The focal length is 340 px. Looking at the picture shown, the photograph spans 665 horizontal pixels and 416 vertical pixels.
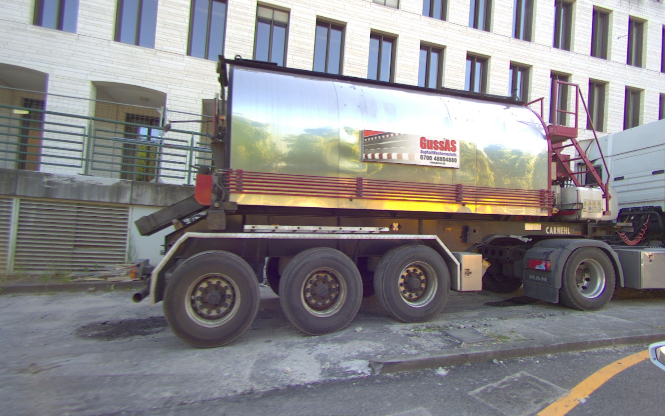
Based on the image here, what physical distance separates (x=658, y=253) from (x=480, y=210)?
11.4 ft

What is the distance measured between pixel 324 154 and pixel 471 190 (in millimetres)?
2361

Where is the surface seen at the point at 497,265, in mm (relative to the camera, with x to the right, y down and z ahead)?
(3209, 1046, 6736)

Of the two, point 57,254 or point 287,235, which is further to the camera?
point 57,254

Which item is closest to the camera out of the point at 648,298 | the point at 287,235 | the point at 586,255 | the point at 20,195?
the point at 287,235

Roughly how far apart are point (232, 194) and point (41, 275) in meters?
5.22

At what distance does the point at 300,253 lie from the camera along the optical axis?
13.5ft

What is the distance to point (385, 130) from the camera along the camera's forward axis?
15.2 feet

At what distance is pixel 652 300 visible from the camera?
19.7 ft

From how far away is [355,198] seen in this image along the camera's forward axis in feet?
15.0

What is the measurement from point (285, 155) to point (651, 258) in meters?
6.34

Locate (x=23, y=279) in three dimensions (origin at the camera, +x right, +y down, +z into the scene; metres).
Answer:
(-5.91, 1.26, 6.46)

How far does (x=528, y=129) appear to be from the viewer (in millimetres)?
5579

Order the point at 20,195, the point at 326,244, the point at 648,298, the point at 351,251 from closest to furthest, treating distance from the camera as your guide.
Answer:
the point at 326,244 → the point at 351,251 → the point at 648,298 → the point at 20,195

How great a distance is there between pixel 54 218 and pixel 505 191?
335 inches

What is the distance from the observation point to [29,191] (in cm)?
671

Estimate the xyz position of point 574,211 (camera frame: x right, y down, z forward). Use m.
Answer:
(3.99, 0.02, 5.69)

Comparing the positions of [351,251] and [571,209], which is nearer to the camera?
[351,251]

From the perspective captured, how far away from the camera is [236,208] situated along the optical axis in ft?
14.9

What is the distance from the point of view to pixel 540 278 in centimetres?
550

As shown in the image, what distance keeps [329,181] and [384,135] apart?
98 cm

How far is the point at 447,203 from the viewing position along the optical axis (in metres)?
5.00

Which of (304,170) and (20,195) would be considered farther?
(20,195)
